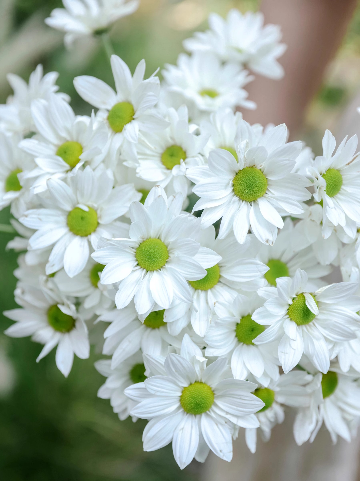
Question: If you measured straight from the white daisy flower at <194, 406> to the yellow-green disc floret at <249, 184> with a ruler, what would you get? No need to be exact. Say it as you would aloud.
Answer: one hundred four millimetres

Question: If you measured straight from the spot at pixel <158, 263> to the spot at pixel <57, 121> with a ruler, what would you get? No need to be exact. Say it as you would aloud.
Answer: ninety-one millimetres

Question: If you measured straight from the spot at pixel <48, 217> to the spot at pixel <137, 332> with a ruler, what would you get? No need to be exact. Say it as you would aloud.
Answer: sixty-nine millimetres

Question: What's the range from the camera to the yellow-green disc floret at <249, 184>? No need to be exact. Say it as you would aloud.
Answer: two hundred eighty-three millimetres

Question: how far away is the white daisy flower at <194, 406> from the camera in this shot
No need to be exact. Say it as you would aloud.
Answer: two hundred eighty-five millimetres

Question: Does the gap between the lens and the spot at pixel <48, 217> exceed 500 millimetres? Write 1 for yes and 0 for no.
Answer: 0

